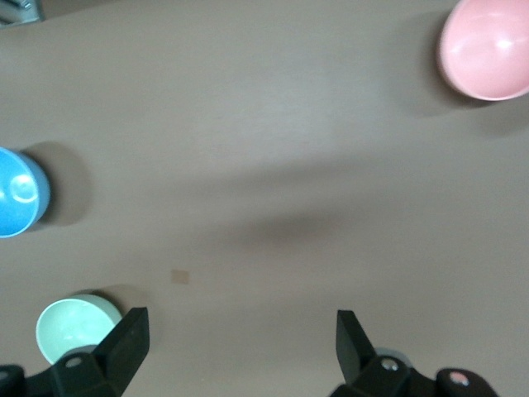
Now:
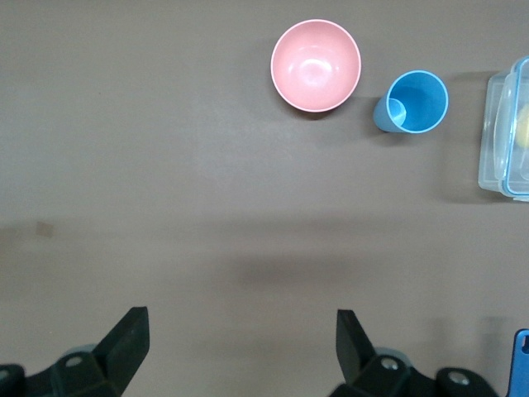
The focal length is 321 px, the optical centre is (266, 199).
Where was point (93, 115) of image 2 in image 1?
[217, 143]
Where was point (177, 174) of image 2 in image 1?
[323, 196]
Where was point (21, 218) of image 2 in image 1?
[153, 269]
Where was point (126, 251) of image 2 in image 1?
[275, 287]
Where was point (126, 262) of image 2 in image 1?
[275, 299]
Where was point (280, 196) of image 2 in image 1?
[447, 202]
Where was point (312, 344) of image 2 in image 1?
[495, 359]
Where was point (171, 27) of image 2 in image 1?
[295, 24]
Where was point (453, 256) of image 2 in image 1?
out of view
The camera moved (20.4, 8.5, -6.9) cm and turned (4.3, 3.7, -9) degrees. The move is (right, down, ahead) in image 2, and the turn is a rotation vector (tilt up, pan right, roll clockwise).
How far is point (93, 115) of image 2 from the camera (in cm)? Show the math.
In image 1: (217, 143)
Lens distortion: small
Without the rotation = (217, 143) rotated by (-4.3, -3.7, 9) degrees = (204, 158)
Parallax in x = 204 - 93 = 111 px
Pixels from centre = 204 - 266 = -62 px
Depth = (focal length * move right - pixels from centre * move ahead) / parallax = (321 * 20.4 - (-62) * (-6.9)) / 111 = (6548.4 - 427.8) / 111 = 6120.6 / 111 = 55.1 cm
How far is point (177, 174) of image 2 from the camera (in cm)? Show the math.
In image 1: (323, 196)
Lens distortion: small
Without the rotation = (323, 196) rotated by (-4.3, -3.7, 9) degrees = (300, 227)
Parallax in x = 300 - 177 = 123 px
Pixels from centre = 300 - 266 = 34 px
Depth = (focal length * move right - pixels from centre * move ahead) / parallax = (321 * 20.4 - 34 * (-6.9)) / 123 = (6548.4 - (-234.6)) / 123 = 6783 / 123 = 55.1 cm
